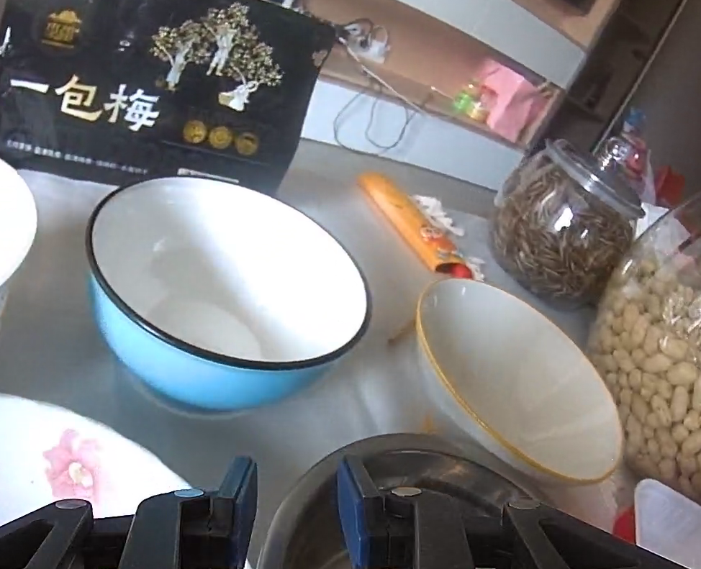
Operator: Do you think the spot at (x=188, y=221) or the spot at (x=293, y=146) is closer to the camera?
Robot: spot at (x=188, y=221)
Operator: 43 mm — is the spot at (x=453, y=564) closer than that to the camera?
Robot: Nope.
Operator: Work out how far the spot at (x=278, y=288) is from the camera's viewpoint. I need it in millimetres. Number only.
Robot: 305
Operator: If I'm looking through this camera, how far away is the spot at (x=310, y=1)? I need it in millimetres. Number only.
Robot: 1728
